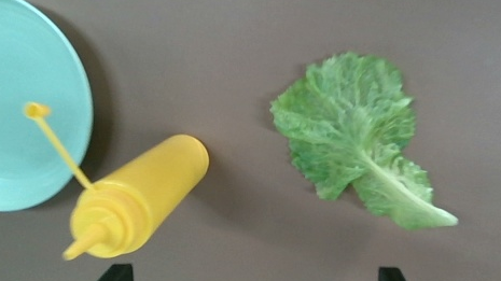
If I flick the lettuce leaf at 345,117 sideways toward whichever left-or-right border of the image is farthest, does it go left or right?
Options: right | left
left

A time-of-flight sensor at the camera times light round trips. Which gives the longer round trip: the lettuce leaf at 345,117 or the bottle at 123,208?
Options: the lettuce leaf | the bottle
the lettuce leaf

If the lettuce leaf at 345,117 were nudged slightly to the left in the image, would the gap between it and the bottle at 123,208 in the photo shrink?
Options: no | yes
yes

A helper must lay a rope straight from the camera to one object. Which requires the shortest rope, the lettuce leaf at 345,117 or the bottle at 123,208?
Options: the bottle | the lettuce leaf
the bottle

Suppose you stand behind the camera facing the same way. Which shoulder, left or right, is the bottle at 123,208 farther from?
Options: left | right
right

